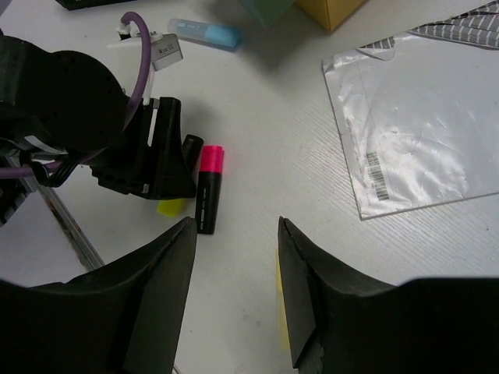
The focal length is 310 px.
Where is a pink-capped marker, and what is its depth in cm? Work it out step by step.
Pixel: (212, 156)
Opposite edges: (203, 233), (213, 146)
Apparent span = sqrt((213 - 203)**2 + (233 - 146)**2) = 88 px
Actual span ~ 10.3 cm
Distance = focal length * actual span / apparent span = 310 * 10.3 / 88 = 36.3 cm
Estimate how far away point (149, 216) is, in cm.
39.7
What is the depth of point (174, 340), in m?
0.11
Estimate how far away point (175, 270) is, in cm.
10.7
